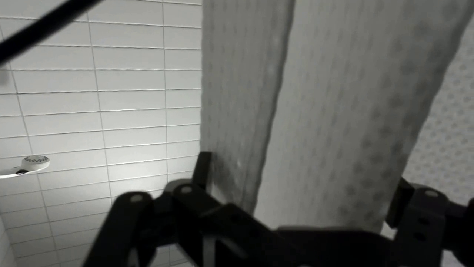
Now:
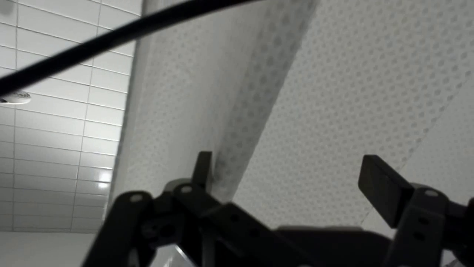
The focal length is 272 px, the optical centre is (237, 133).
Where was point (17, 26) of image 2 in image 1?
[17, 92]
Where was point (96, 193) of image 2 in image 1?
hidden
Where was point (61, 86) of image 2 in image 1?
[75, 139]
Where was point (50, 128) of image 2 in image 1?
[75, 183]
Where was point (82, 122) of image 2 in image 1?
[104, 168]
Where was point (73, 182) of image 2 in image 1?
hidden
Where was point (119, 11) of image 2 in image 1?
[111, 49]
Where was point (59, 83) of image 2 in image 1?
[72, 137]
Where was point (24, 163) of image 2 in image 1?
[60, 223]
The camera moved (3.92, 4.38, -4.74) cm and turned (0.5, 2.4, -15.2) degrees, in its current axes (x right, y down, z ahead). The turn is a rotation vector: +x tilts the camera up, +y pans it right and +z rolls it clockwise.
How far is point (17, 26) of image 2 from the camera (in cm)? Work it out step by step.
Match in image 1: (17, 92)
Lens distortion: small
With the camera's turn undone = (17, 92) rotated by (-0.5, -2.4, 15.2) degrees = (17, 33)
Shift in y = 33 - 26 = 7 px, too small to triangulate
Depth ≈ 89.8 cm
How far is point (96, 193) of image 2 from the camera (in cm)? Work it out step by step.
Match in image 1: hidden, so can't triangulate
Depth ≈ 127.2 cm
